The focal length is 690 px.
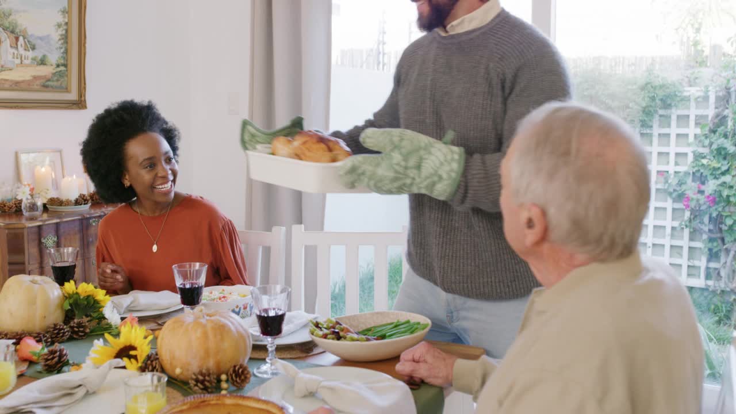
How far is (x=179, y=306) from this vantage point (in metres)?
1.82

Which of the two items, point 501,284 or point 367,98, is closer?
point 501,284

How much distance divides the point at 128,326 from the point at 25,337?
1.04 ft

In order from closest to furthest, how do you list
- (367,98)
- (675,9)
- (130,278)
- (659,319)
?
(659,319)
(130,278)
(675,9)
(367,98)

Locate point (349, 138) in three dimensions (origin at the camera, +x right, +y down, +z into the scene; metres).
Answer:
(-0.05, -0.18, 1.84)

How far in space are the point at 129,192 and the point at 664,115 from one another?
7.55 feet

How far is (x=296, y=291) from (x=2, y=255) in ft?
4.57

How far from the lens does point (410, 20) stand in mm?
3568

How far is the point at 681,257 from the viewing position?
3.16 metres

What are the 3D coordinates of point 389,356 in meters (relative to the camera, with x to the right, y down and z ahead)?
(0.05, 0.31, 1.45)

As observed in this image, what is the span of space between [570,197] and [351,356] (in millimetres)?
701

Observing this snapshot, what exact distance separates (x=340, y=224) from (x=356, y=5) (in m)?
1.17

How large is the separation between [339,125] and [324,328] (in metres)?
2.36

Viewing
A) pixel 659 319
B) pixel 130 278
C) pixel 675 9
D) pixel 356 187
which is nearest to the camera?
pixel 659 319

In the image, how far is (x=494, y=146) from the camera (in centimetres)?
157

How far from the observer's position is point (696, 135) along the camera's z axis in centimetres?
306

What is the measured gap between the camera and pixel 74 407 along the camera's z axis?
1.21 metres

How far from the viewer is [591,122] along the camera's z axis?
886 millimetres

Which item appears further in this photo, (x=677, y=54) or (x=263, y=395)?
(x=677, y=54)

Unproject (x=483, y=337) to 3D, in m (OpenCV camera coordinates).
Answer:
(0.26, 0.30, 1.57)

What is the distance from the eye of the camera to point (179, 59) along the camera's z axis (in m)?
4.08

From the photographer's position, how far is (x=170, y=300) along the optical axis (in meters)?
1.84

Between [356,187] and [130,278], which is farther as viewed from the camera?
[130,278]
